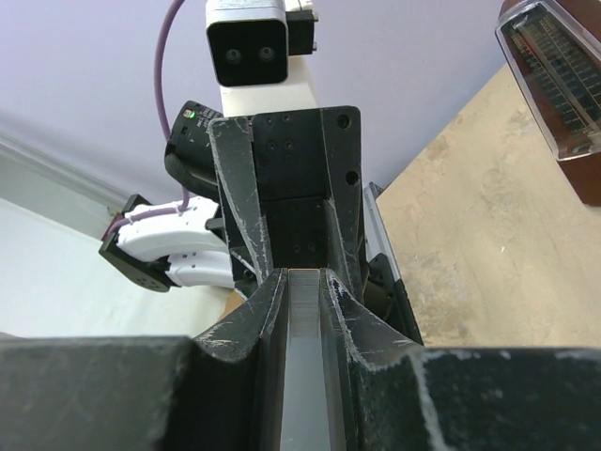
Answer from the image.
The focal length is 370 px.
Taking depth into account, what's the distance between the spot at (273, 210) and the spot at (160, 290), in cm?
40.6
Taking depth into account, what's the distance between the spot at (107, 121) and the spot at (123, 145), in cm?
4.7
Taking depth into account, what's the distance between the spot at (61, 310) and the spot at (370, 28), in cm?
238.8
Looking at this photo, is the spot at (370, 28) or the spot at (123, 145) farther from where the picture was taken?
spot at (123, 145)
